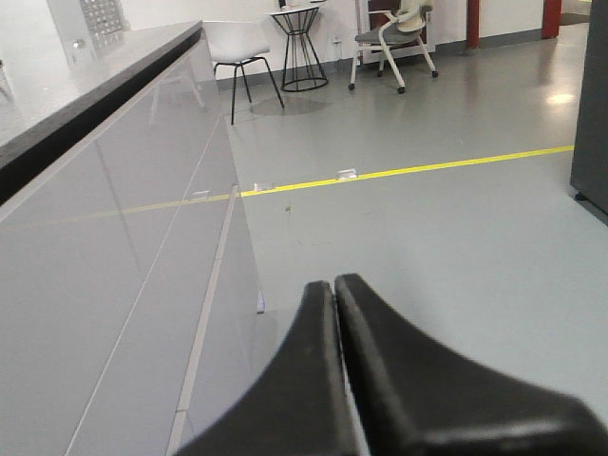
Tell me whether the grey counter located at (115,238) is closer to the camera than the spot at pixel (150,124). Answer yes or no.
Yes

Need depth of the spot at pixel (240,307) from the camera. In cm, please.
112.7 cm

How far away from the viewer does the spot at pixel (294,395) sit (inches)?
2.5 in

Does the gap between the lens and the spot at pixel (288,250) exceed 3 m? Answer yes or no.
No

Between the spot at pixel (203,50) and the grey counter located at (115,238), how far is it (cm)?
70.2 cm

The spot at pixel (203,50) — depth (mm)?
1098 mm

